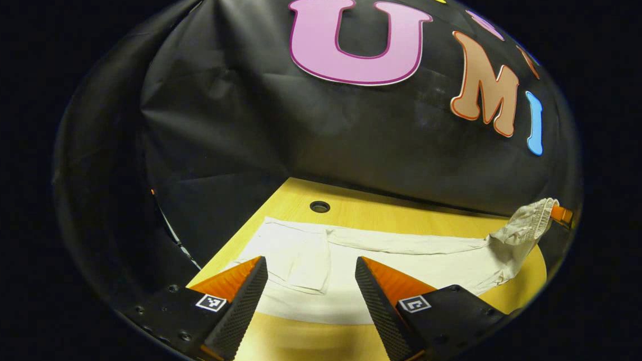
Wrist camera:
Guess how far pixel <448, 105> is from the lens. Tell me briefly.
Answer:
29.4 cm from the camera.
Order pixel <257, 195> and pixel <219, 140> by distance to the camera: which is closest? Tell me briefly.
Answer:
Pixel <219, 140> sits closer.
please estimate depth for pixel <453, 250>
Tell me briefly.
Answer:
30.8 cm from the camera.
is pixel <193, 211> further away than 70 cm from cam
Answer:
nope
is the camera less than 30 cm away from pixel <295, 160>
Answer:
nope
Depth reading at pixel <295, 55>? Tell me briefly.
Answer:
It's roughly 29.5 cm from the lens.
